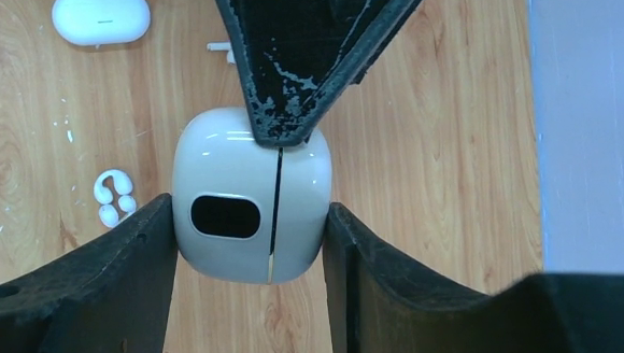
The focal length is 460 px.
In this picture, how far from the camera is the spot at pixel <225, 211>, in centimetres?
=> 12.1 cm
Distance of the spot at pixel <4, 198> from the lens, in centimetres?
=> 30.5 cm
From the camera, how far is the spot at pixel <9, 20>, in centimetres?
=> 30.0 cm
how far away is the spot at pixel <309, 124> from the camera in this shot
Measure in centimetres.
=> 11.0 cm
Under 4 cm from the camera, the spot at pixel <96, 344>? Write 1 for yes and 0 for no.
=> 0
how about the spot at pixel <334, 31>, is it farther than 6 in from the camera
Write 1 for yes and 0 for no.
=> 0
